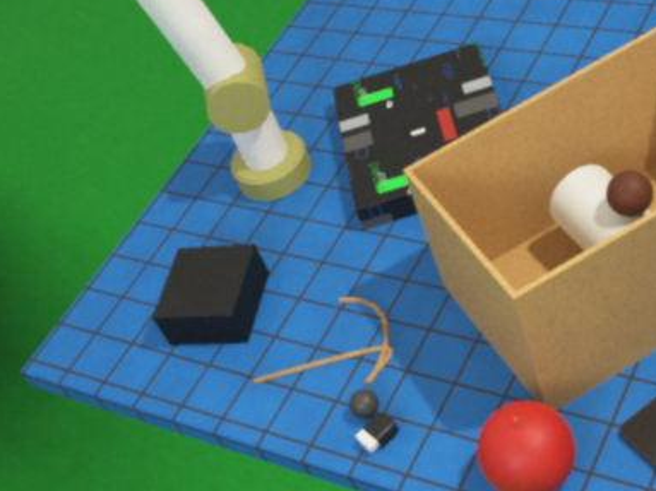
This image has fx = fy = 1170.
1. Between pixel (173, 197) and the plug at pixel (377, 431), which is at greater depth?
Pixel (173, 197)
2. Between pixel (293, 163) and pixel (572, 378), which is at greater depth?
Pixel (293, 163)
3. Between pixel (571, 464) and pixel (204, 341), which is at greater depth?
Pixel (204, 341)
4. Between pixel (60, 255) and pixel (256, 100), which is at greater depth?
Pixel (60, 255)
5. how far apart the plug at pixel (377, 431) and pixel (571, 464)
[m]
0.19 metres
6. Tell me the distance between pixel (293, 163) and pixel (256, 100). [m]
0.11 metres
